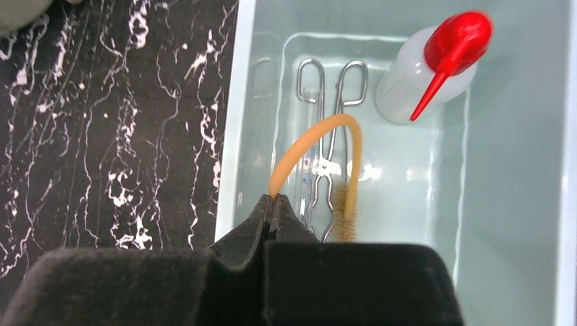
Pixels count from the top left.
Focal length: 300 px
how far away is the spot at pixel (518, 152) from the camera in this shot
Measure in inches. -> 8.3 inches.
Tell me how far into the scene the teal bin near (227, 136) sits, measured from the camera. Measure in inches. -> 7.3 inches.
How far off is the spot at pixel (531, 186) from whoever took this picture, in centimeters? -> 19.7 centimeters.
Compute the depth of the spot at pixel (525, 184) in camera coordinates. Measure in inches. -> 8.0 inches.
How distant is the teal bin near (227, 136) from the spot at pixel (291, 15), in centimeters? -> 13.8 centimeters.
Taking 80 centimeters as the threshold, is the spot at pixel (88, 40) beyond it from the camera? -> No.
